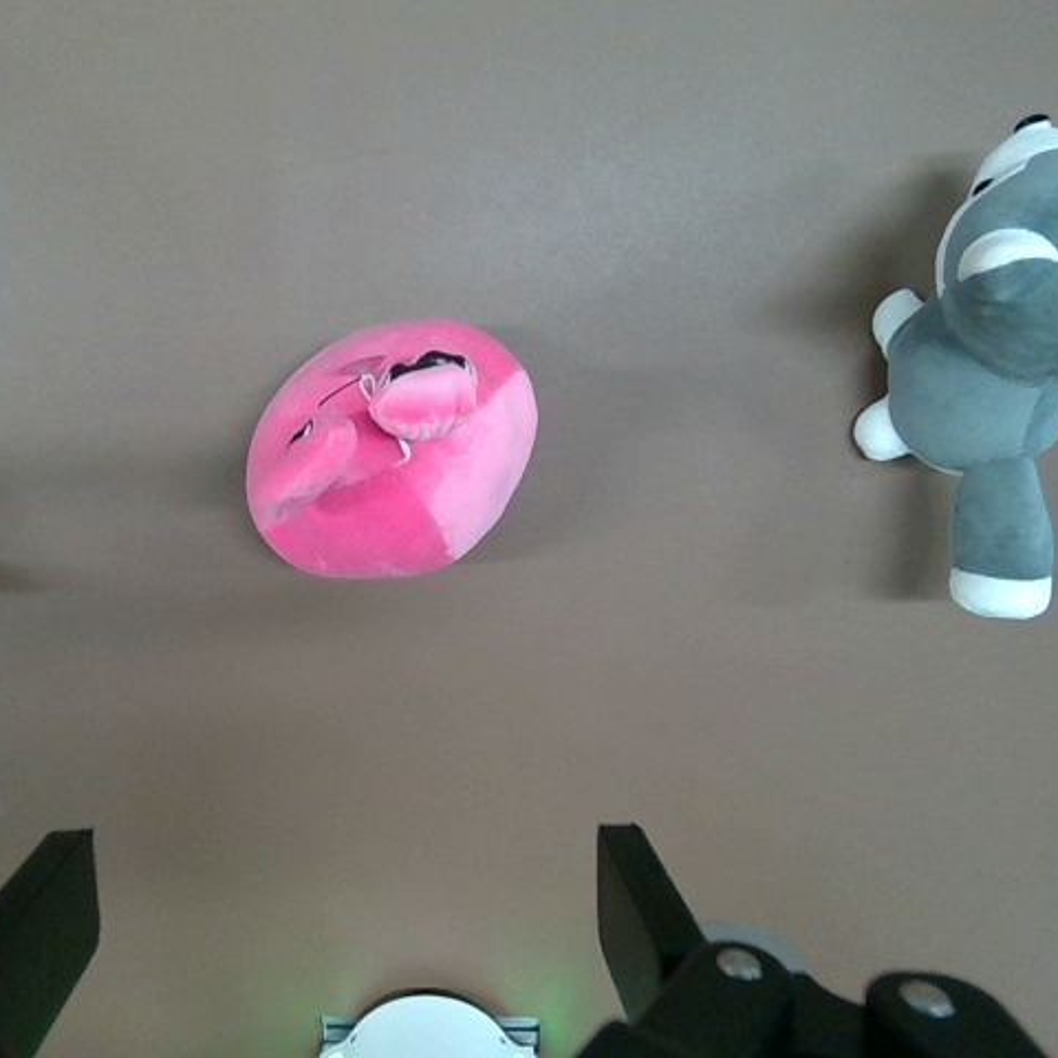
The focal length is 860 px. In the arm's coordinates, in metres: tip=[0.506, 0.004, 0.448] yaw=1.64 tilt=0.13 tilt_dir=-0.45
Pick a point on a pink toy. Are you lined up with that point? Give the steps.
Pink toy: at (391, 450)
Spot straight below the gripper: (416, 512)
Gap right in the picture ≈ -0.011 m
Gap up in the picture ≈ 0.037 m
Picture right, in the arm's axes = (cos(yaw), sin(yaw)) = (cos(1.64), sin(1.64)) = (-0.069, 0.998)
Picture up, in the arm's axes = (-sin(yaw), cos(yaw)) = (-0.998, -0.069)
Move = gap right · picture right + gap up · picture up = -0.011 · (-0.069, 0.998) + 0.037 · (-0.998, -0.069) = (-0.036, -0.014) m
New position = tip + move = (0.506, 0.004) + (-0.036, -0.014) = (0.470, -0.010) m
Length of the move = √((-0.036)² + (-0.014)²) = 0.039 m
Lined up (within 0.02 m)? 0.039 ≥ 0.02, so no
